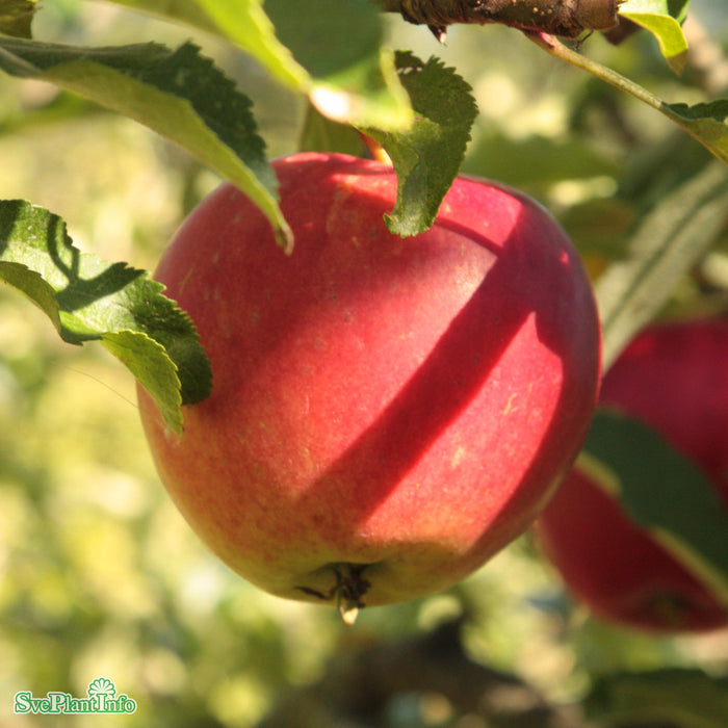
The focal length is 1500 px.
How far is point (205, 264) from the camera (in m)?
0.25
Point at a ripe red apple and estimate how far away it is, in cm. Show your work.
Location: (374, 382)
Opposite edges: (218, 553), (537, 207)
Span in pixels = √((537 − 218)² + (553 − 207)²) = 471 px
Real span ≈ 7.6 cm
Depth = focal length × real span ÷ span in pixels = 1500 × 7.6 ÷ 471 = 24.2 cm
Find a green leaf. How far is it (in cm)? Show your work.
Location: (426, 141)
Opposite edges: (412, 233), (439, 60)
Span in pixels = √((439 − 412)² + (233 − 60)²) = 175 px
Real span ≈ 2.6 cm
Depth = focal length × real span ÷ span in pixels = 1500 × 2.6 ÷ 175 = 22.3 cm
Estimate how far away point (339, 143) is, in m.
0.29
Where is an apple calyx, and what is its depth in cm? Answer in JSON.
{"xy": [344, 590], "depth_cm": 25.8}
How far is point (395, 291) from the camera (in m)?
0.24
